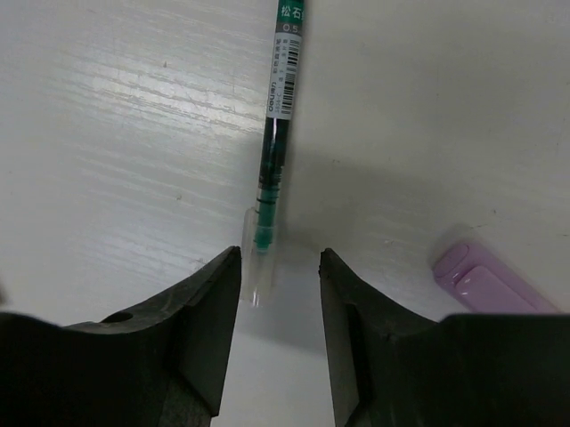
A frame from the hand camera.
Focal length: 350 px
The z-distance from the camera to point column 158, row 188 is 15.1 cm.
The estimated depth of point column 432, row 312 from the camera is 16.3 cm.
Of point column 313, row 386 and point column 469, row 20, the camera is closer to point column 469, row 20.
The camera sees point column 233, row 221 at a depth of 15.4 cm.
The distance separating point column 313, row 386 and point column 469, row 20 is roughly 17.7 cm.
